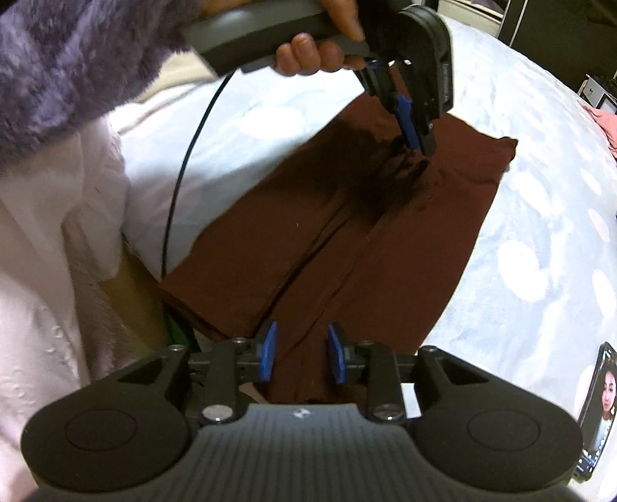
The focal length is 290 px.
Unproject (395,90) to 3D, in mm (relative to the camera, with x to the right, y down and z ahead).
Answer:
(91, -168, 240)

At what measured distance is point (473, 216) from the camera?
0.270 meters

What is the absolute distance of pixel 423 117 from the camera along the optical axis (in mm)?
221

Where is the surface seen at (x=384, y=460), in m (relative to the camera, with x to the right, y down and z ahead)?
(0.014, 0.034, 0.040)

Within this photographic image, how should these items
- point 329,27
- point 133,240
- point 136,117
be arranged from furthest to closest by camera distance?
point 136,117 → point 133,240 → point 329,27

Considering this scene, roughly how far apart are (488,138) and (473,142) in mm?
47

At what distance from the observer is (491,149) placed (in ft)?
1.095

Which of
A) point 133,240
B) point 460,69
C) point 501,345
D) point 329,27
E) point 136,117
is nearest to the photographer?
point 329,27

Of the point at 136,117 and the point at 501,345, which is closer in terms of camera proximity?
the point at 501,345

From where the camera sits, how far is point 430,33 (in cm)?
13.0

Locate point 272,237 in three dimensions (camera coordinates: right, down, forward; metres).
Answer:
(-0.025, -0.020, 0.238)

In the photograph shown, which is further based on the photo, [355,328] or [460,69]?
[460,69]

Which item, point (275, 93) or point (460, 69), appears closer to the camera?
point (275, 93)

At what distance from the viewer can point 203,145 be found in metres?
0.306

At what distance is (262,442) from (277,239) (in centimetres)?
19.9

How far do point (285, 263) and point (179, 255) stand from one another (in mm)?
99

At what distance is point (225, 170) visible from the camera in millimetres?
289

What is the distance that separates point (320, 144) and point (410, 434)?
29.2 cm

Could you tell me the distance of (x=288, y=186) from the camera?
0.264 meters

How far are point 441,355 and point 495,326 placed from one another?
198 mm

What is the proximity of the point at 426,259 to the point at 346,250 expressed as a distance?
0.244 feet

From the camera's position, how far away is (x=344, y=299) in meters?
0.222

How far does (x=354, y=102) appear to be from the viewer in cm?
33.6
